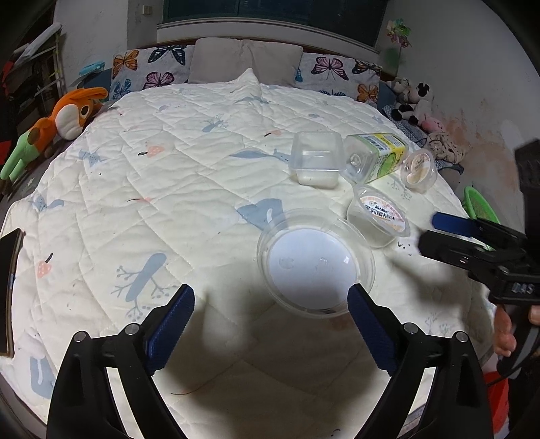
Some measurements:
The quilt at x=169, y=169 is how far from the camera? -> Close to 21.8 cm.
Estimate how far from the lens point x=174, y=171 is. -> Depth: 21.7 cm.
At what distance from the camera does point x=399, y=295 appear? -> It's roughly 15.7 cm from the lens.
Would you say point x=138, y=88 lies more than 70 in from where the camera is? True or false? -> false
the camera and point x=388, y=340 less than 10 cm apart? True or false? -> true
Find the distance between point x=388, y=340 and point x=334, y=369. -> Estimated: 7.9 cm.
